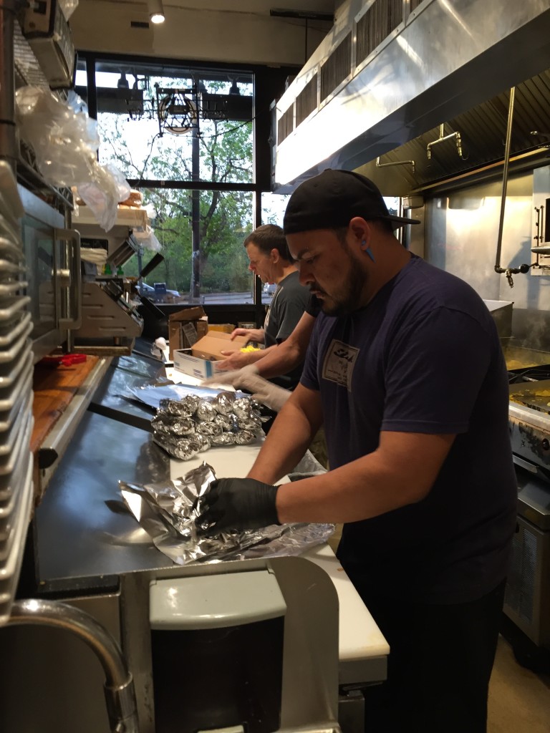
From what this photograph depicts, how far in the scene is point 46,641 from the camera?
2.60ft

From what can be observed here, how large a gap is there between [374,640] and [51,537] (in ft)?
2.18

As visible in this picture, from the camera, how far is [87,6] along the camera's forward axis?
16.0ft

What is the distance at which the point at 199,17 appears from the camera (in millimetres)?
5090

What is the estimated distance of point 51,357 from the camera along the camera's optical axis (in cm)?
171

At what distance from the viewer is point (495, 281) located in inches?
136

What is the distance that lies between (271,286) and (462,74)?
3.96 meters

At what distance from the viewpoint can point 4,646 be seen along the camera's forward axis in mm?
789

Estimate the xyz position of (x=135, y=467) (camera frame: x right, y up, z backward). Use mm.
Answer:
(-414, -301, -1606)

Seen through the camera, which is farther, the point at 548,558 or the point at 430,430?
the point at 548,558

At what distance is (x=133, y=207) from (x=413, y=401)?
2298 mm

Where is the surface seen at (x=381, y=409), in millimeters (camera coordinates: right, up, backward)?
(233, -93, -1182)

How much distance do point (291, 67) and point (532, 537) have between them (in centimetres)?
503

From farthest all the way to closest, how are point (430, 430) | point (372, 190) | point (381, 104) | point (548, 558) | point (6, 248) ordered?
point (381, 104)
point (548, 558)
point (372, 190)
point (430, 430)
point (6, 248)

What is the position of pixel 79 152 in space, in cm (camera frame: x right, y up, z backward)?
(-43, 47, -118)

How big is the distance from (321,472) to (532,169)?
2265 mm

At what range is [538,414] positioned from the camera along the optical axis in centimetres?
213

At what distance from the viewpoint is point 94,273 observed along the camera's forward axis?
200cm

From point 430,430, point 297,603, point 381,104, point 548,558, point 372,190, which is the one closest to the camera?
point 297,603

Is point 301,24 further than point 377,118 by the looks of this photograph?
Yes

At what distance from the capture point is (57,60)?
1001 mm

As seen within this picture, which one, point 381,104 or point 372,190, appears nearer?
point 372,190

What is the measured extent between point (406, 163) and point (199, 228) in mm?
2520
